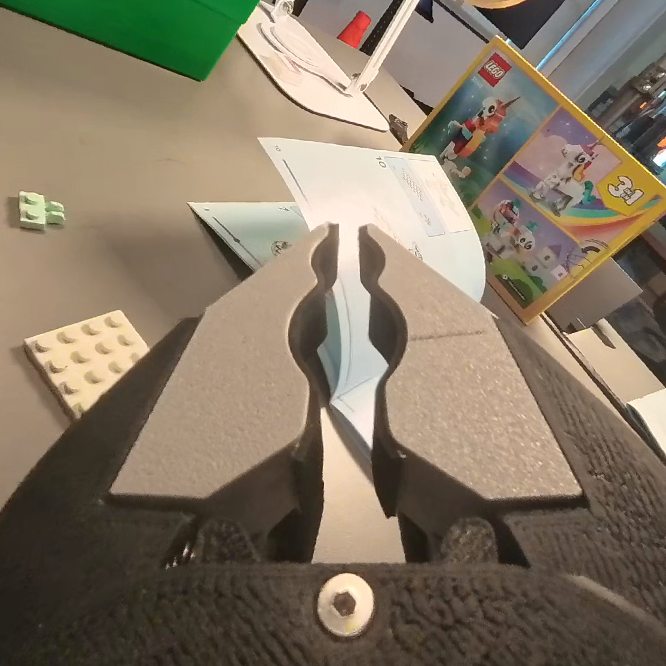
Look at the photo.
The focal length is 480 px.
What's the camera's distance to the yellow-edged lego box near (x=540, y=194)? Tell me briefly.
Answer: Maybe 362 millimetres.
the depth at the cream studded plate near (x=86, y=355)? Tell me briefly.
Answer: Its depth is about 159 millimetres.
In this picture, how far from the camera is pixel (x=635, y=37)? Tell me briefly.
Answer: Somewhere near 4052 millimetres.
30 millimetres: is pixel (x=522, y=532) farther than that from the camera? Return a boolean.
Answer: true
At what distance from the camera does pixel (x=30, y=385) appear? Tell me briefly.
Answer: Approximately 147 millimetres.
Next: depth of pixel (x=258, y=128) minus depth of pixel (x=195, y=200). Tell me briefly.
Answer: 91 millimetres behind.
Estimate the camera's range to pixel (x=90, y=304). Tell me briefly.
Answer: It's roughly 173 millimetres from the lens.
